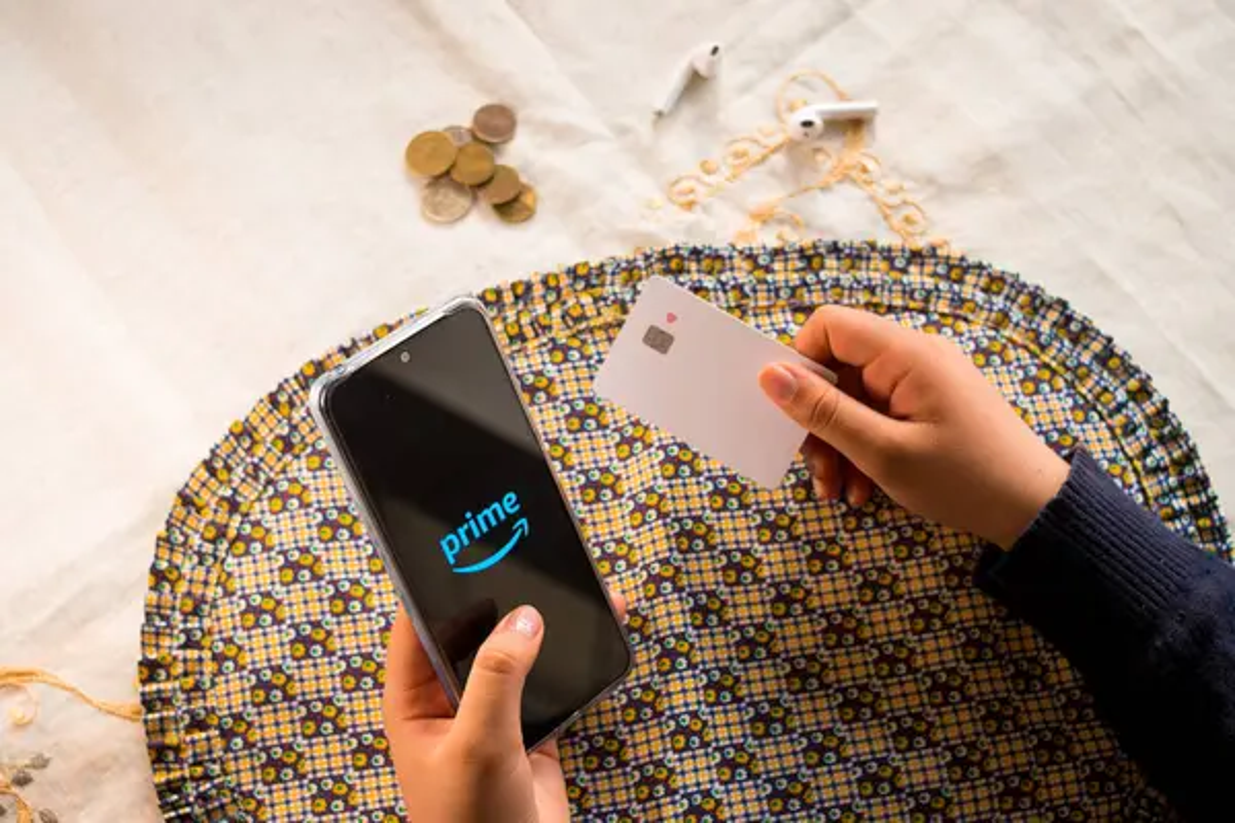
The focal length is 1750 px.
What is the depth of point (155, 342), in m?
0.753
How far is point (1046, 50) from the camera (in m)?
0.796
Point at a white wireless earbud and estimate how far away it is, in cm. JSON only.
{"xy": [828, 114], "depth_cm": 78.2}
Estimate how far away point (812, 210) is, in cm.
78.2
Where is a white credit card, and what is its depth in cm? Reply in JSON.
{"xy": [702, 381], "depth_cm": 70.0}
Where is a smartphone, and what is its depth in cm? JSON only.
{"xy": [472, 509], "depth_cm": 65.6}
